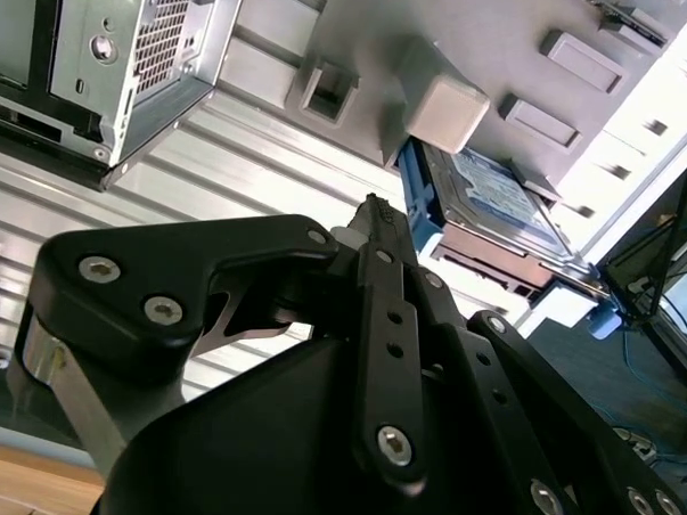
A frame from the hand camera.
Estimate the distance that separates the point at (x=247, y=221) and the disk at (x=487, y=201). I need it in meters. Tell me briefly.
0.177m or so.
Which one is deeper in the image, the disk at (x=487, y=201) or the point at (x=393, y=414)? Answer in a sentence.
The disk at (x=487, y=201) is farther.
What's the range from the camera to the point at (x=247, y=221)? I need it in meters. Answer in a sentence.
It's about 0.107m away.
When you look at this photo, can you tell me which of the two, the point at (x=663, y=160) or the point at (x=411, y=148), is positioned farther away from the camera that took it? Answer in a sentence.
The point at (x=663, y=160) is farther.
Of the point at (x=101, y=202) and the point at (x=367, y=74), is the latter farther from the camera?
No
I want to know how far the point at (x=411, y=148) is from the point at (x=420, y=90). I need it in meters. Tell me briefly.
About 0.095m apart.
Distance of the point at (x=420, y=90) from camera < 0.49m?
Yes
